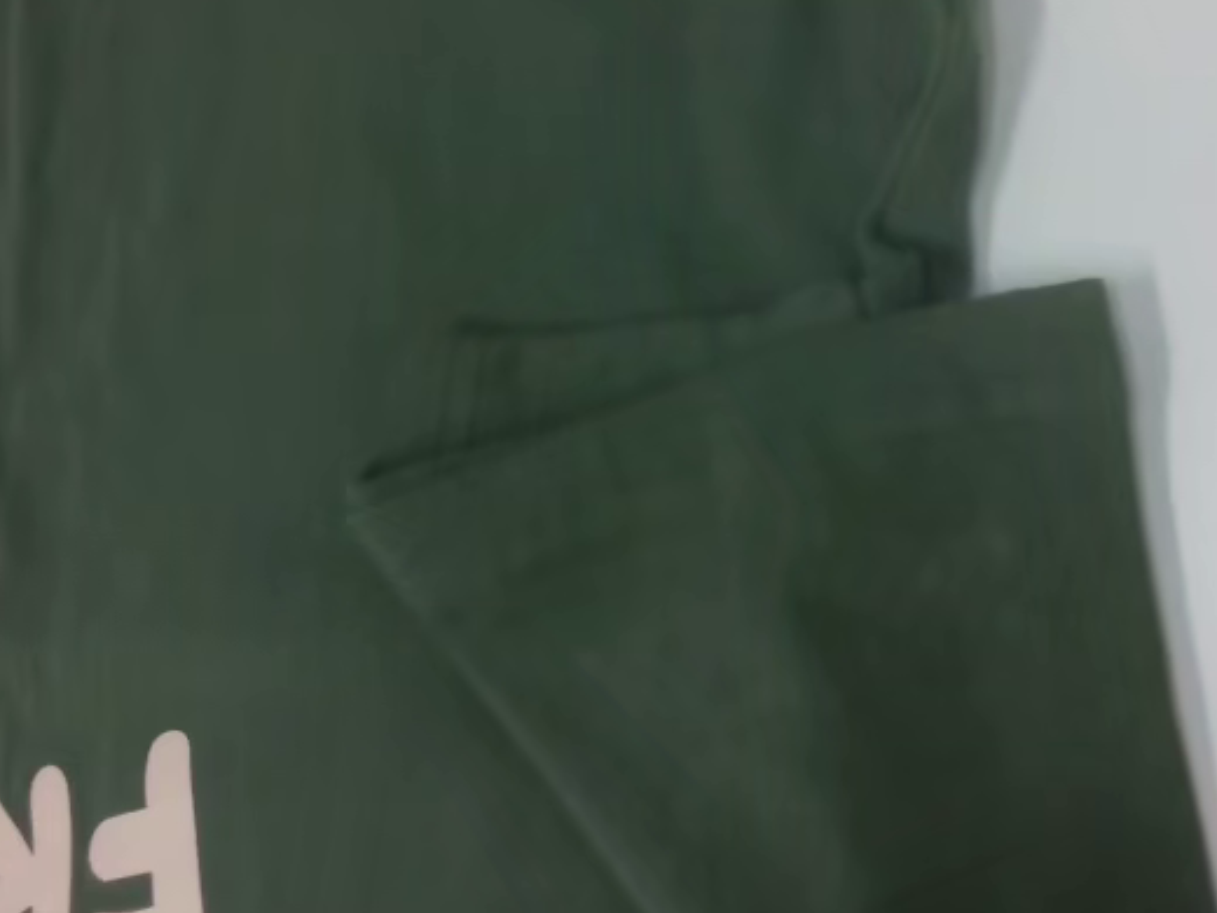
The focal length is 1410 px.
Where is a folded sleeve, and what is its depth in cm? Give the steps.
Location: (806, 605)
Opposite edges: (535, 764), (1166, 651)
Size in pixels = sqrt((1166 - 535)^2 + (764 - 651)^2) = 641 px
Real size: about 10.0 cm
Distance from the camera = focal length * real size / size in pixels = 1410 * 10.0 / 641 = 22.0 cm
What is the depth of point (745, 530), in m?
0.223
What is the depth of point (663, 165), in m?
0.257
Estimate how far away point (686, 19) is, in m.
0.262
